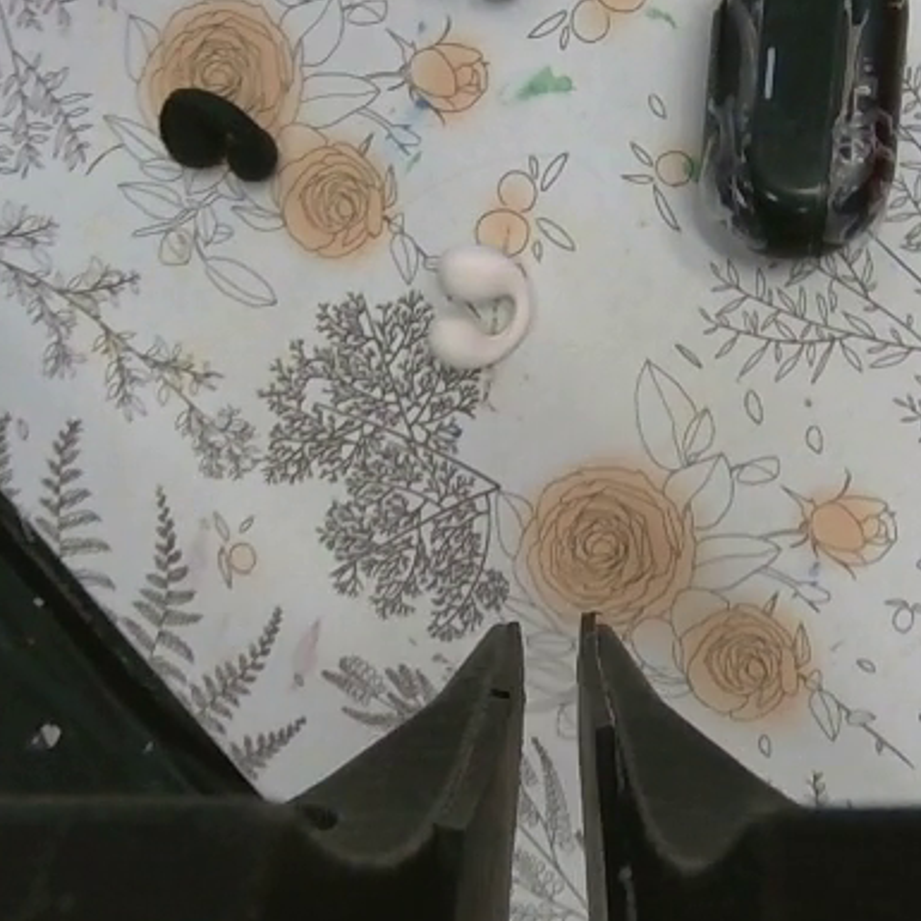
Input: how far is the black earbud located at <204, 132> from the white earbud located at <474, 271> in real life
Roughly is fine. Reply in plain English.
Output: Best guess: 0.07 m.
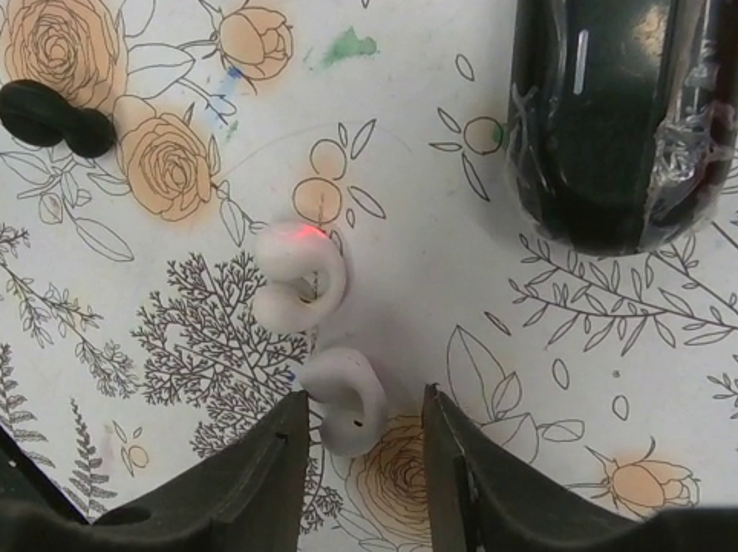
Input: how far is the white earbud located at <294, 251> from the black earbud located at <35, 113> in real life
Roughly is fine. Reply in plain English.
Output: Best guess: 0.07 m.
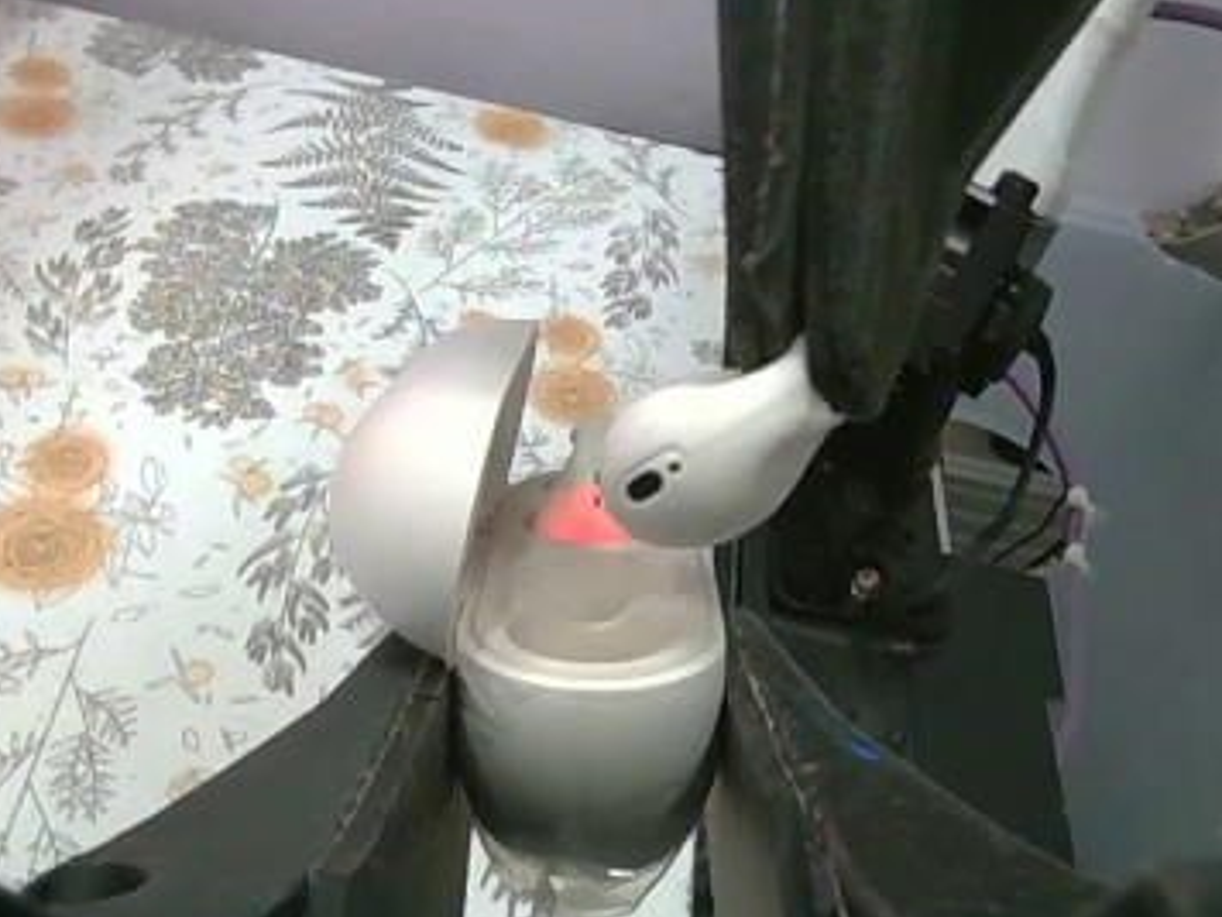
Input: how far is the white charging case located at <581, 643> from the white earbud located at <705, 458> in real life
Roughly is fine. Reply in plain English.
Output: Best guess: 0.02 m.
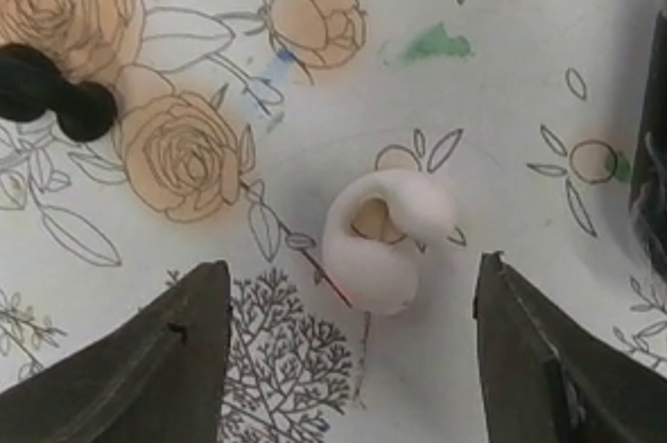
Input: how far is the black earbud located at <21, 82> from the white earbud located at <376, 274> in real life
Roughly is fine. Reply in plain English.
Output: Best guess: 0.08 m.
